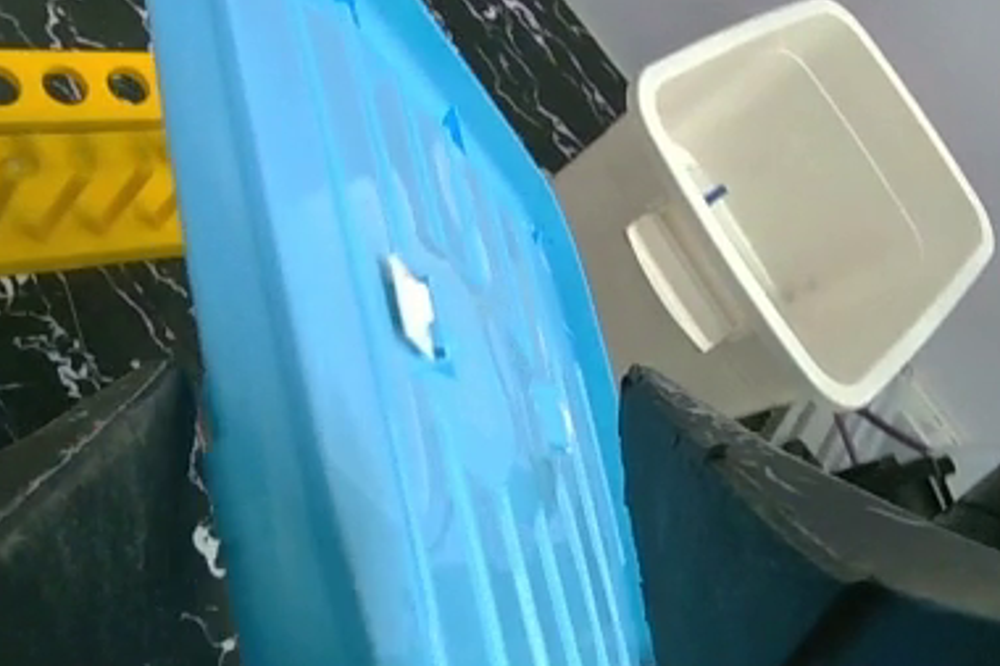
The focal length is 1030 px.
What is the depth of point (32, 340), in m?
0.52
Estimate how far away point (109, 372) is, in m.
0.53
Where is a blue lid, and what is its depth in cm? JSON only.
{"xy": [417, 477], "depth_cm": 20.3}
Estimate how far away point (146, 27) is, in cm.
63.9
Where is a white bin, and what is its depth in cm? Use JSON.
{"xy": [780, 227], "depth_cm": 87.5}
